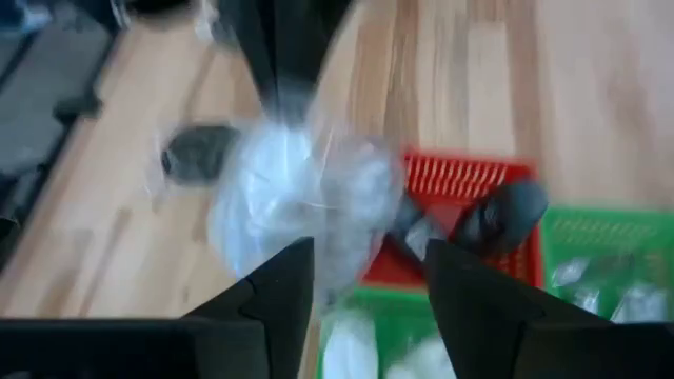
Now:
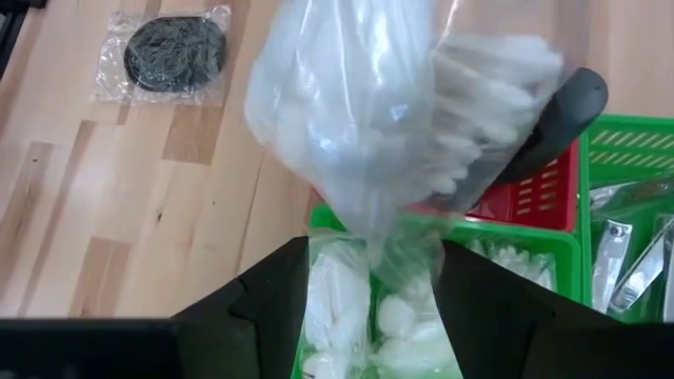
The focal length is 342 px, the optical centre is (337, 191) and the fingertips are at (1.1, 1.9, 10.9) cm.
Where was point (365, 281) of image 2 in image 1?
[373, 351]
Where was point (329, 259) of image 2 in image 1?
[343, 333]
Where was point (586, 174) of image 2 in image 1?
[548, 253]
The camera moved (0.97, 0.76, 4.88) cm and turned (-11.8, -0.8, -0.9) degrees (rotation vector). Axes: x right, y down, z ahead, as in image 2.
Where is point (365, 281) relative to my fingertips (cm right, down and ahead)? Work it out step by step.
In image 1: (373, 351)
Lens distortion: small
Without the rotation = (373, 351) rotated by (11.8, 0.8, 0.9) degrees = (373, 272)
Shift in y = 272 − 281 = -9 px, too small to triangulate
Estimated depth ≈ 19.0 cm
Right of the camera = (x − centre x) × depth ÷ focal length = (365 − 337) × 19.0 ÷ 342 = 1.6 cm
Down from the camera = (y − centre y) × depth ÷ focal length = (281 − 191) × 19.0 ÷ 342 = 5.0 cm
Offset = (right, down, depth) − fingertips = (1.6, 5.0, 19.0) − (1.1, 1.9, 10.9) = (0.5, 3.1, 8.1) cm
Between the fingers? no
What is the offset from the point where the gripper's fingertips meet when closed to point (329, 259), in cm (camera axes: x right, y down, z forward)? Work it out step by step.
In image 1: (343, 333)
Lens distortion: small
Without the rotation = (343, 333) rotated by (11.8, 0.8, 0.9) degrees = (346, 256)
Shift in x = 346 − 329 = 17 px
Pixels from centre = 346 − 337 = 9 px
Depth = (focal length × move right − pixels from centre × move ahead) ÷ shift = (342 × 0.97 − 9 × 4.88) ÷ 17 = (331.74 − 43.92) ÷ 17 = 287.82 ÷ 17 = 16.9 cm
Right of the camera = (x − centre x) × depth ÷ focal length = (329 − 337) × 16.9 ÷ 342 = -0.4 cm
Down from the camera = (y − centre y) × depth ÷ focal length = (259 − 191) × 16.9 ÷ 342 = 3.4 cm
Offset = (right, down, depth) − fingertips = (-0.4, 3.4, 16.9) − (1.1, 1.9, 10.9) = (-1.5, 1.5, 6.0) cm
Between the fingers? no
